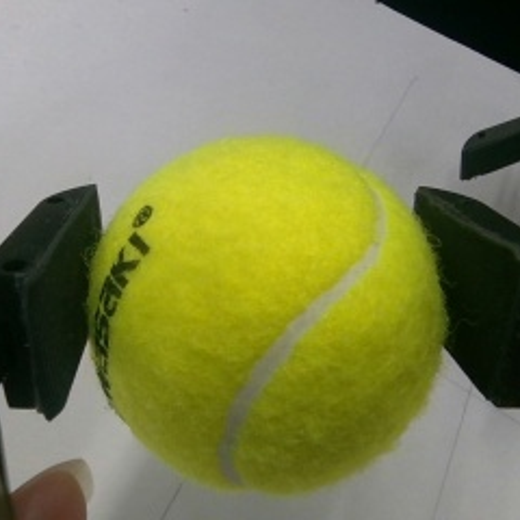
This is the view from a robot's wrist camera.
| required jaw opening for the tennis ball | 6 centimeters |
